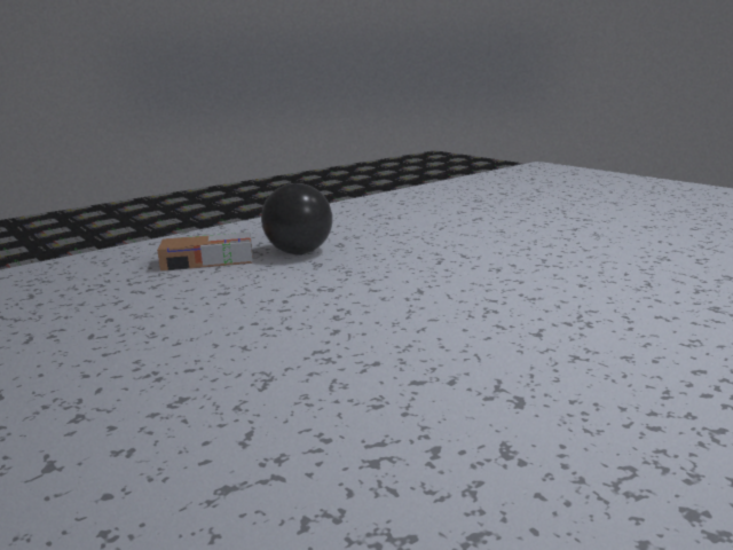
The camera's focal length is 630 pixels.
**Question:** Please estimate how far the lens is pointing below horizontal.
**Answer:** 20°

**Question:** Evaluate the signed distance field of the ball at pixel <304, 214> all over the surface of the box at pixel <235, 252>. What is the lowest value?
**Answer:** 0.013 meters

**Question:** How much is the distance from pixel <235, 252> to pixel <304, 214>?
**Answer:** 0.072 meters

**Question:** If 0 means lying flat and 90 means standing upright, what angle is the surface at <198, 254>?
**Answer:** 90°

